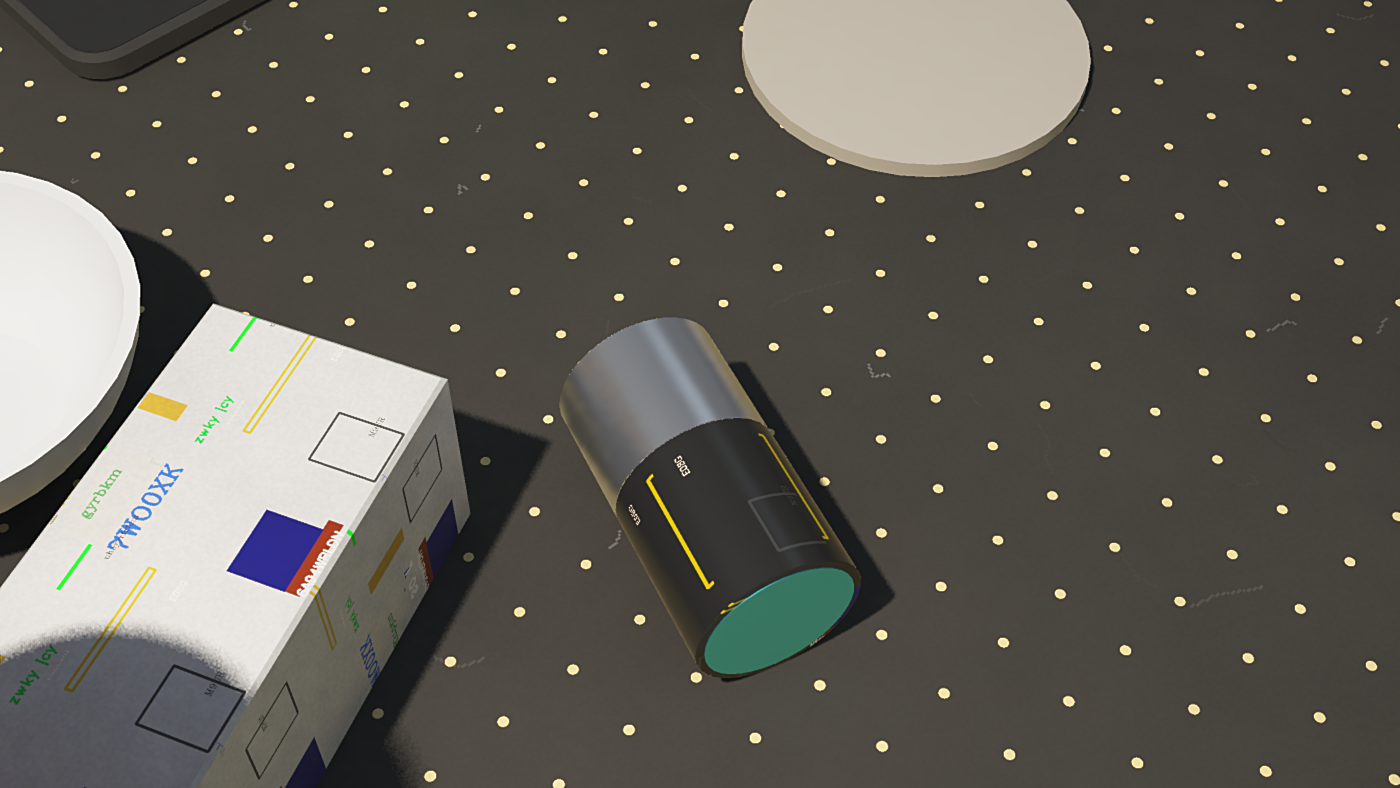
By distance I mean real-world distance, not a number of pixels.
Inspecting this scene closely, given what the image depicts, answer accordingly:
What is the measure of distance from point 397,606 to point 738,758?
0.07 metres

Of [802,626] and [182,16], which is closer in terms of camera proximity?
[802,626]

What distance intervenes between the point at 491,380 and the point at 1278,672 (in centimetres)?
16.5

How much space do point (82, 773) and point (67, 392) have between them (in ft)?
0.38

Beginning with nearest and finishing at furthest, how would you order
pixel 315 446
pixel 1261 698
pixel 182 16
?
pixel 315 446, pixel 1261 698, pixel 182 16

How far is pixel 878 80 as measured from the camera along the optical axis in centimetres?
39.9

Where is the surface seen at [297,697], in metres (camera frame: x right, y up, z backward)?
(-0.065, -0.049, -0.271)

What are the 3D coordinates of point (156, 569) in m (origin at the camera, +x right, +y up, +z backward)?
(-0.087, -0.028, -0.267)

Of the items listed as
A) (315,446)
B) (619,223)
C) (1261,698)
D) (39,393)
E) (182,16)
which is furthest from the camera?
(182,16)

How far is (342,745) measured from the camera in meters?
0.30

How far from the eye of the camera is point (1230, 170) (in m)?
0.39

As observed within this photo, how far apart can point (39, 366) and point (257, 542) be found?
0.10m

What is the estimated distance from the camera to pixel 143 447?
281 millimetres

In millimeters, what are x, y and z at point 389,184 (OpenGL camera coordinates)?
(-71, 48, -381)

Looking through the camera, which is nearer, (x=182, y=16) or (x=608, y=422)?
(x=608, y=422)

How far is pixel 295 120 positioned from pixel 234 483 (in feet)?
0.47

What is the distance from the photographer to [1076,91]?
39.8cm

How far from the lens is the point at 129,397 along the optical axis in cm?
34.3

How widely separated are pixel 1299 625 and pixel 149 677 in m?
0.21

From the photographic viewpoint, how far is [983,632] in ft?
1.02

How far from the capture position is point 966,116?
39.2cm

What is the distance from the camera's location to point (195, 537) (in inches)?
10.64
